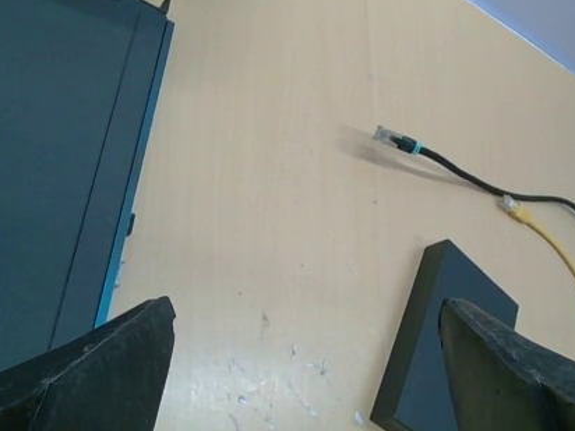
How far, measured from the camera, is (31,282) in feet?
0.782

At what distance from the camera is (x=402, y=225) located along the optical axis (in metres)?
0.443

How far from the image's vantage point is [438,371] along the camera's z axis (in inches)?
14.90

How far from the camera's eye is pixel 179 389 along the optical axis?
0.981 ft

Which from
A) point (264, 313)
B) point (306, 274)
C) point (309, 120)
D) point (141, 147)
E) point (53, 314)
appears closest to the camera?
point (53, 314)

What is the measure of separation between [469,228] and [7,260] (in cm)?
38.6

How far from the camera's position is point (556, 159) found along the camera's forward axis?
63.8cm

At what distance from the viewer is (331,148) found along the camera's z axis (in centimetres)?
42.6

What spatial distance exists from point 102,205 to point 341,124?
229mm

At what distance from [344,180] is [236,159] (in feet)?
0.305

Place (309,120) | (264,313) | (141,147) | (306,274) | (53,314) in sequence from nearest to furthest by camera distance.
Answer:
(53,314), (141,147), (264,313), (306,274), (309,120)

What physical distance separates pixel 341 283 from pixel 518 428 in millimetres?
302

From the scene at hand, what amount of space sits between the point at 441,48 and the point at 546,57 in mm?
236

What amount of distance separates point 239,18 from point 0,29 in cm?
18.7

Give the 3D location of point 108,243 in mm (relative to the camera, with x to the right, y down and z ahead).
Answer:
(-84, 13, 262)

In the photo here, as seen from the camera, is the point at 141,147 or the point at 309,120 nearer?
the point at 141,147

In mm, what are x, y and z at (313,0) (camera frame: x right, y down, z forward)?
(23, -181, 471)

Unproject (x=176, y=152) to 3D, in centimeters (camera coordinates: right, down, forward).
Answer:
(-6.8, -3.8, 34.8)

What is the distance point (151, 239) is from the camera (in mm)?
320

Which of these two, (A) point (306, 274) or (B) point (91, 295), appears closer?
(B) point (91, 295)

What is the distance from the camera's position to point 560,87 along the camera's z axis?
706 millimetres

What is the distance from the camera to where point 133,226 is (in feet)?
1.037

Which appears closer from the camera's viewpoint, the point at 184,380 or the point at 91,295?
the point at 91,295
